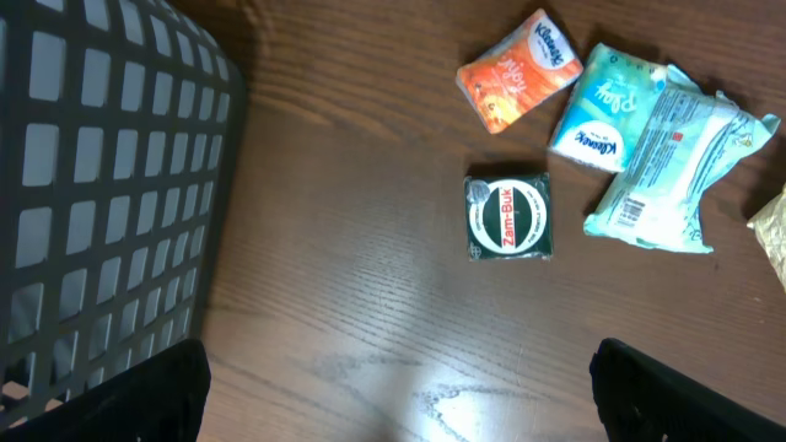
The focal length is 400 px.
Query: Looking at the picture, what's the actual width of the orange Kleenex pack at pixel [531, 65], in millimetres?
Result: 50 mm
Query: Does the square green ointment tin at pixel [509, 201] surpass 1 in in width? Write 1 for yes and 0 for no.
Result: 1
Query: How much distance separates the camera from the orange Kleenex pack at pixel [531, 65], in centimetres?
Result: 26.9 cm
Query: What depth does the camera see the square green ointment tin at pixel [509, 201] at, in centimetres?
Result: 29.3 cm
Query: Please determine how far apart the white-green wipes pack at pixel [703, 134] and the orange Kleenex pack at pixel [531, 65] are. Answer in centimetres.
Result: 11.8 cm
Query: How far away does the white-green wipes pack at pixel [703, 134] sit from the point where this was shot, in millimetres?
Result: 253 mm
